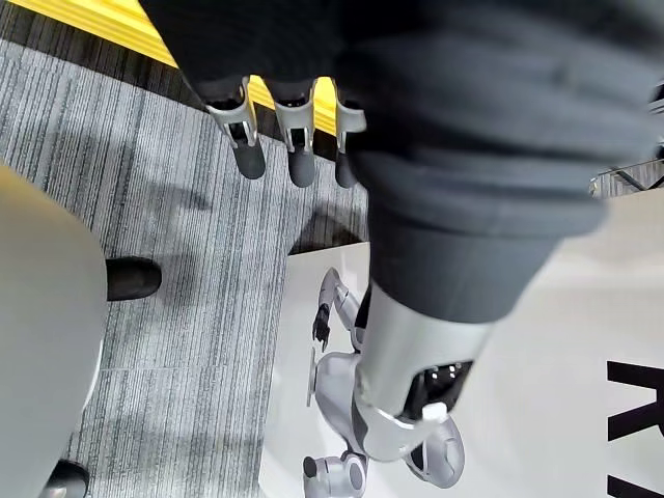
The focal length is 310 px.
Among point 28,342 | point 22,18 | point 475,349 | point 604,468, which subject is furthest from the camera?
point 22,18

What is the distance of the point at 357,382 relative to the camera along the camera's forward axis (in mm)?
100

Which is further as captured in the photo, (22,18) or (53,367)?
(22,18)

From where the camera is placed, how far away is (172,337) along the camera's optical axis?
55.2 centimetres

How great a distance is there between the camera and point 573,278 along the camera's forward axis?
225 millimetres

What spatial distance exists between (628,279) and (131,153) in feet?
2.253

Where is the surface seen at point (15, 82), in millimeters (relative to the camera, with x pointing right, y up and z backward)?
(-513, 276, -479)

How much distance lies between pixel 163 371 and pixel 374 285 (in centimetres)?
59.4

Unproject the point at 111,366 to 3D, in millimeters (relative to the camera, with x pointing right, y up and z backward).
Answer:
(-371, -177, -504)

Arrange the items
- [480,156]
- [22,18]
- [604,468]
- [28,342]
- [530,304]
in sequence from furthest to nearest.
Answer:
[22,18], [530,304], [604,468], [28,342], [480,156]

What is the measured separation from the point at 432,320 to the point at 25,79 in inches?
28.77

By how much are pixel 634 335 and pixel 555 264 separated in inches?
2.56

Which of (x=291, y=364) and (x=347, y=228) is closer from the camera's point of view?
(x=291, y=364)

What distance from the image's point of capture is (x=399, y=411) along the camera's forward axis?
9.1 cm

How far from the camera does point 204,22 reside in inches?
2.57

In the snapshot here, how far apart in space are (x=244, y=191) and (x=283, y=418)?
451 mm

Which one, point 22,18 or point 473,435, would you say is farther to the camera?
point 22,18

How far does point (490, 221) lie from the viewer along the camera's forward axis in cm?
5.4

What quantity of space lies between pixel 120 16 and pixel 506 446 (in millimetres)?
626

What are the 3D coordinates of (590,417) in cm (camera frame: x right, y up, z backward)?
(16.4, -10.5, -20.2)

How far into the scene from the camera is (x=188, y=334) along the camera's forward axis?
566 millimetres

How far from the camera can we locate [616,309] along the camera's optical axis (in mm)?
202

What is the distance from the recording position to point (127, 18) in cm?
39.2
